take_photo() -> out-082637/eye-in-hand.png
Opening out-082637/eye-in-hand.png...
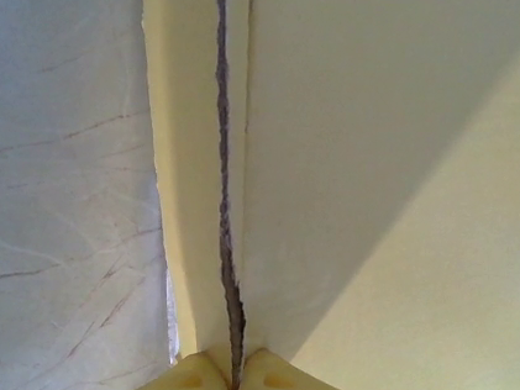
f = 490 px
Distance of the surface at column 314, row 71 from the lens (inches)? 3.8
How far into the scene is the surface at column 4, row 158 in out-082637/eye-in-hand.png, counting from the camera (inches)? 2.9
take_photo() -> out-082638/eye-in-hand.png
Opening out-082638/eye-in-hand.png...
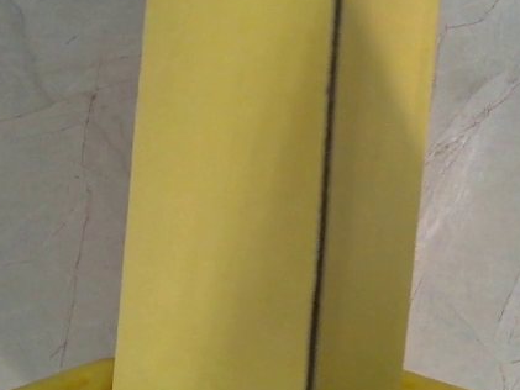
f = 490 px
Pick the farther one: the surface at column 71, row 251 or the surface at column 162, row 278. surface at column 71, row 251
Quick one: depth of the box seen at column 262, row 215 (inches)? 2.3
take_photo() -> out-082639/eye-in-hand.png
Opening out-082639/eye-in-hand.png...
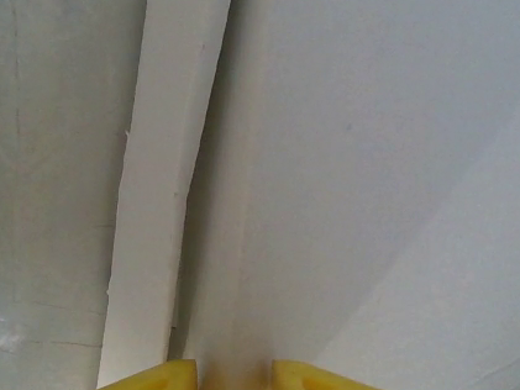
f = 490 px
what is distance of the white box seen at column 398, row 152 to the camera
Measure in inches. 4.5
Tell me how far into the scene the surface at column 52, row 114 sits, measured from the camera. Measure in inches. 3.6
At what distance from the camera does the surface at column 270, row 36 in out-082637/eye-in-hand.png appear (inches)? 3.5
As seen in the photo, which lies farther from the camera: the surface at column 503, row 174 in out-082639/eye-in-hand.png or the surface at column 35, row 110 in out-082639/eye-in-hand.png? surface at column 503, row 174 in out-082639/eye-in-hand.png
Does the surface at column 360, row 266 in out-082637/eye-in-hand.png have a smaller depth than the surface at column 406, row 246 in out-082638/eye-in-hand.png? no
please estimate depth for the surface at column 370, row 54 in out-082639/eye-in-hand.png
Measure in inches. 3.9
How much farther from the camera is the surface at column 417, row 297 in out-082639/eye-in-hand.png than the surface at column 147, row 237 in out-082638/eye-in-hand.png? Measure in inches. 2.9
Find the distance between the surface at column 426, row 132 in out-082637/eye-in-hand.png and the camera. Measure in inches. 4.7
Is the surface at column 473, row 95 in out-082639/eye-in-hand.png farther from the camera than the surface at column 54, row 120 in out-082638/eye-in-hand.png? no
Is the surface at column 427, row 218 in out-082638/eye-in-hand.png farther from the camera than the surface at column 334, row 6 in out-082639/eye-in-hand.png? yes
